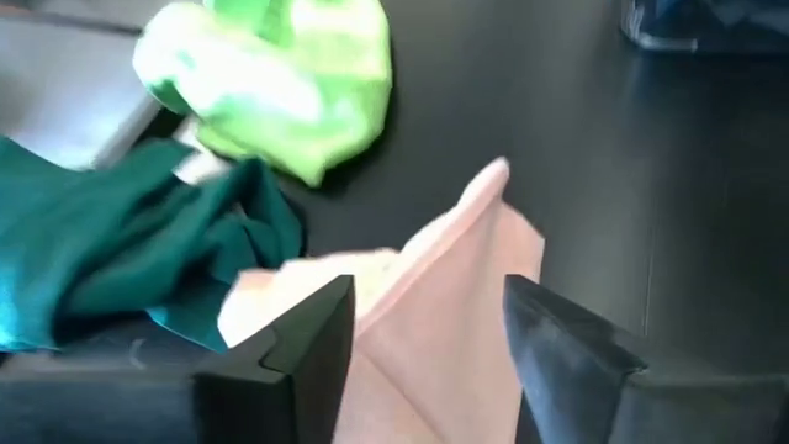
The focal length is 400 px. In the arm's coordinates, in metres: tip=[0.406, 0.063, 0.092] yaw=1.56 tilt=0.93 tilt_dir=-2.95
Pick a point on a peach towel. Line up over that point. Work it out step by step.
Peach towel: at (430, 358)
Spot straight below the gripper: (464, 350)
Gap right in the image ≈ -0.012 m
Gap up in the image ≈ -0.005 m
Image right, in the arm's axes = (cos(yaw), sin(yaw)) = (cos(1.56), sin(1.56)) = (0.011, 1.000)
Image up, in the arm's axes = (-sin(yaw), cos(yaw)) = (-1.000, 0.011)
Move = gap right × image right + gap up × image up = -0.012 × (0.011, 1.000) + (-0.005) × (-1.000, 0.011) = (0.005, -0.012) m
Target = tip + move = (0.406, 0.063) + (0.005, -0.012) = (0.411, 0.051) m
Distance to move = √(0.005² + (-0.012)²) = 0.013 m
Lined up to begin with (within 0.02 m)? 0.013 < 0.02, so yes
